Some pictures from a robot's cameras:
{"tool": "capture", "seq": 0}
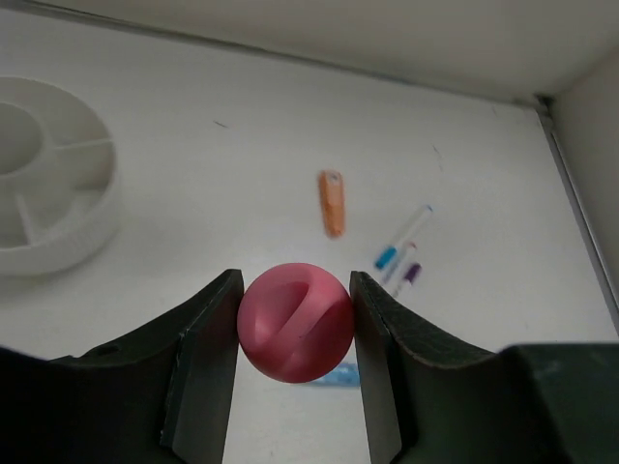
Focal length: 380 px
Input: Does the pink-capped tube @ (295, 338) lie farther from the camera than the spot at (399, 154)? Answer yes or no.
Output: No.
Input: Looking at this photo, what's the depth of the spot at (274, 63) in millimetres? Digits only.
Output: 524
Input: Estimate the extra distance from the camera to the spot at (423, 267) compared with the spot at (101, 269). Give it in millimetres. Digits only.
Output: 129
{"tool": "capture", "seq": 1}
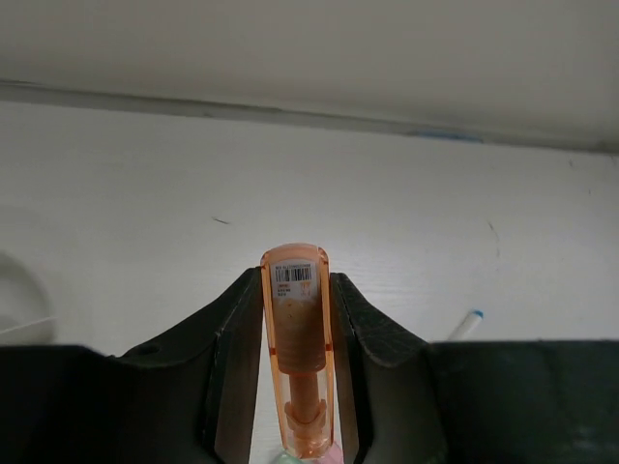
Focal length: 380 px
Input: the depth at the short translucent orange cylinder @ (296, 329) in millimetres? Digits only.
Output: 135
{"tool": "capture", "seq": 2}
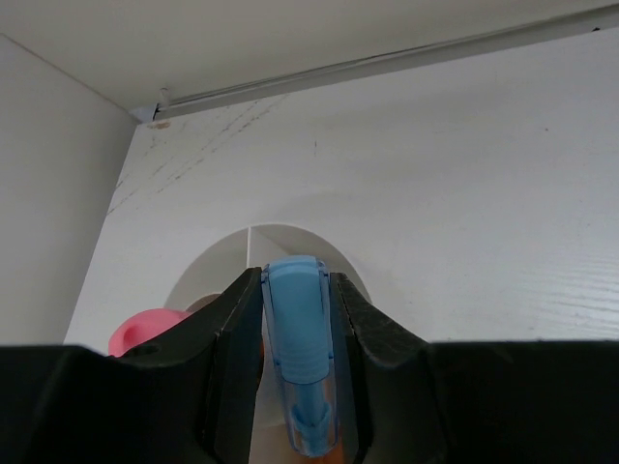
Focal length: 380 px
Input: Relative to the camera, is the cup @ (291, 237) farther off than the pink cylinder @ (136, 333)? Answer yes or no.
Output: Yes.
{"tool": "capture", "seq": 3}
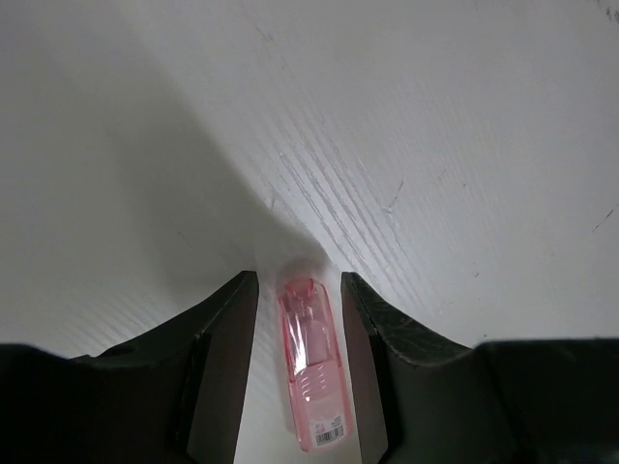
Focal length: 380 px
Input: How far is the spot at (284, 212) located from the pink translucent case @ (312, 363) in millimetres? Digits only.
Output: 65
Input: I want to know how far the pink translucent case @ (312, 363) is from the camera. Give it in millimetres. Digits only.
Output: 160
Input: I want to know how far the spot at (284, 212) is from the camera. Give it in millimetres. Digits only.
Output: 148
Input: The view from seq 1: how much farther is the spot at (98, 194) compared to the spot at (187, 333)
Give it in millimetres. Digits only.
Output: 282
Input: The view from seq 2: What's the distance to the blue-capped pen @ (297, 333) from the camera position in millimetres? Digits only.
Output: 145
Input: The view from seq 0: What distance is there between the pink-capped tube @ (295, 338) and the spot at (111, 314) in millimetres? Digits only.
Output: 295
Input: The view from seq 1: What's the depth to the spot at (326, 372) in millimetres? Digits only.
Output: 140
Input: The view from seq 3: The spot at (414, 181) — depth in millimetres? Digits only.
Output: 162
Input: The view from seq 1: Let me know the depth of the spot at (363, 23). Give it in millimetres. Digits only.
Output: 336
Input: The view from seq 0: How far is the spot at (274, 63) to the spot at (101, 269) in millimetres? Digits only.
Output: 352
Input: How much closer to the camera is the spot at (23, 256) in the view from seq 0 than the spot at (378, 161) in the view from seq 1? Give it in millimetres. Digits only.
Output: 188
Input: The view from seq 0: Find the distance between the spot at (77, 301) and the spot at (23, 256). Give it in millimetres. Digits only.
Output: 88
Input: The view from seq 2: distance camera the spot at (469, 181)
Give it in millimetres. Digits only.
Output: 257
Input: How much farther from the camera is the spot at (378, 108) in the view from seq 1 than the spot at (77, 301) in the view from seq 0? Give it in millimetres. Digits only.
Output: 118
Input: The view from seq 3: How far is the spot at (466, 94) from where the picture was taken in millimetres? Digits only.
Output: 158
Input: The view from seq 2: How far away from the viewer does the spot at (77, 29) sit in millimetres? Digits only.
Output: 390
